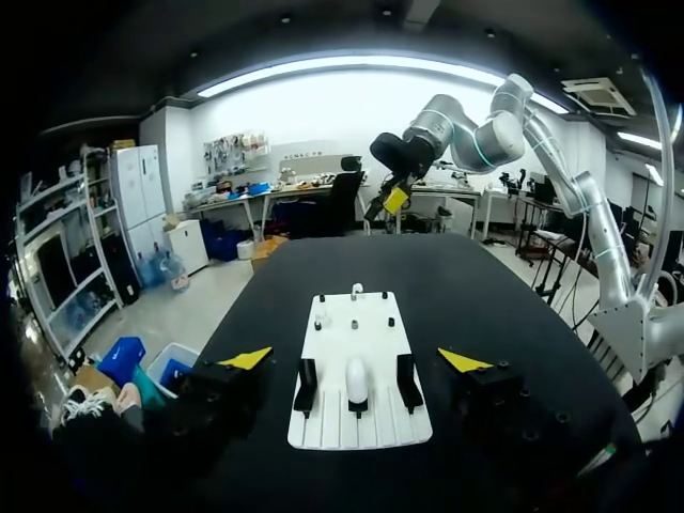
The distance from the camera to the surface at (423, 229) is 10 feet.
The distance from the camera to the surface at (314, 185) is 8 feet.
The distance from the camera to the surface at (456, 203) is 10 feet.
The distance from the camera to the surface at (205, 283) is 7 feet.
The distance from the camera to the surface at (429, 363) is 1 foot.
